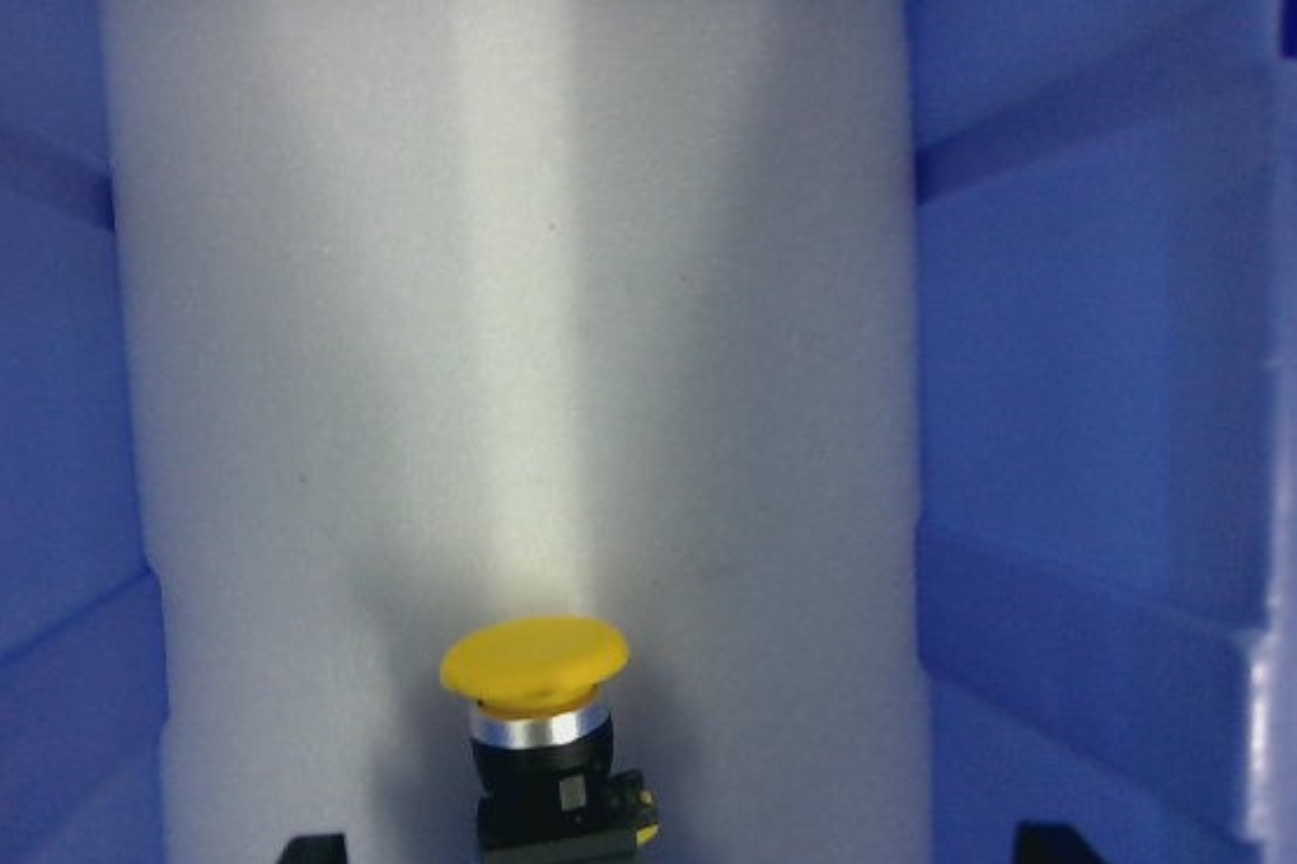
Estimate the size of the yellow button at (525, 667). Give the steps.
Physical span ≈ 3.8 cm
Edges: (441, 677), (629, 656)
Span in pixels = √((629 − 441)² + (677 − 656)²) = 189 px
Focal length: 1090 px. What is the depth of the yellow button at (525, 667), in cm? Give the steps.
Depth = focal length × physical span / span in pixels = 1090 × 3.8 / 189 = 21.9 cm
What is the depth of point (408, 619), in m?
0.241
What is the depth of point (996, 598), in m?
0.217
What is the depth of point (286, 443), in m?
0.235
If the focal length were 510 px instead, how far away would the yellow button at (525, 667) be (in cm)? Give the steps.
Depth = focal length × physical span / span in pixels = 510 × 3.8 / 189 = 10.3 cm
